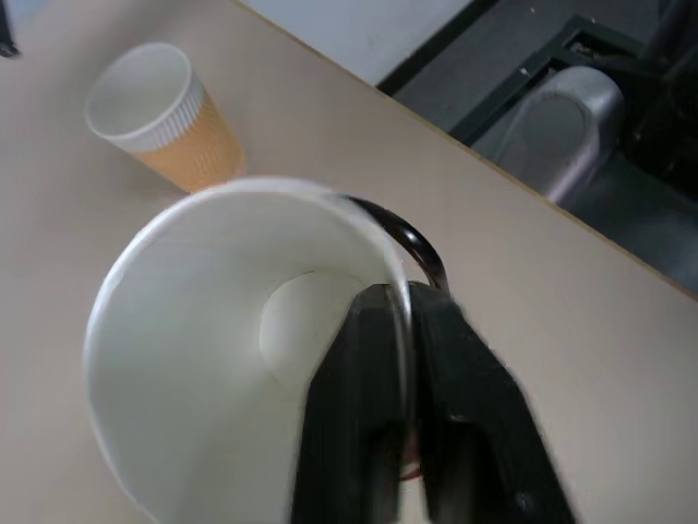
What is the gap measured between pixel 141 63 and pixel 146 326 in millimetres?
224

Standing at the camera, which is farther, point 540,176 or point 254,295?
point 540,176

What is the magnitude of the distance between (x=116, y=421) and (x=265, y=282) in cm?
6.7

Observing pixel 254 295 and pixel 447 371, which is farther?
pixel 254 295

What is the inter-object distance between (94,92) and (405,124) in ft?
0.646

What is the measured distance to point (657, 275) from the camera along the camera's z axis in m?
0.221

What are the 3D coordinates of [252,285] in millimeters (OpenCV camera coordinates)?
(-33, 7, 147)

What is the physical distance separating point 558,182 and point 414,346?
15.48 inches

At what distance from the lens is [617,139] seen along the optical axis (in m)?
0.398

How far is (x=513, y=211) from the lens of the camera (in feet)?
0.823

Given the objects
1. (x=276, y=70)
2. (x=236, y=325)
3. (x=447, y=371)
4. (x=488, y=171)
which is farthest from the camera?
(x=276, y=70)

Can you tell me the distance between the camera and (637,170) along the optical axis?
0.428 m

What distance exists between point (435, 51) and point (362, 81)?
971 mm

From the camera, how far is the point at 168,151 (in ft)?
0.853

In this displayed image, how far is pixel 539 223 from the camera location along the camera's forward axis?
24.5 cm

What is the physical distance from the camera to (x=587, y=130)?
375mm

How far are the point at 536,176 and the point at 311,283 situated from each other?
1.108ft

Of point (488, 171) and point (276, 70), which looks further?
point (276, 70)

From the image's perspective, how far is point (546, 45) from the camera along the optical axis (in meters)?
1.071

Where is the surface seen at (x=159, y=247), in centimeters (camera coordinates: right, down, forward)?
(-4.4, -0.4, 9.9)

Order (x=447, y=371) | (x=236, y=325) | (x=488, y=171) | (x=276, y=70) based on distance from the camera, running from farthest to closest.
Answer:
(x=276, y=70) > (x=488, y=171) > (x=236, y=325) > (x=447, y=371)

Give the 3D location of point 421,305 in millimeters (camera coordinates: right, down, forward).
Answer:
(13, 7, 76)

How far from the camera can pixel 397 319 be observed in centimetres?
7.4
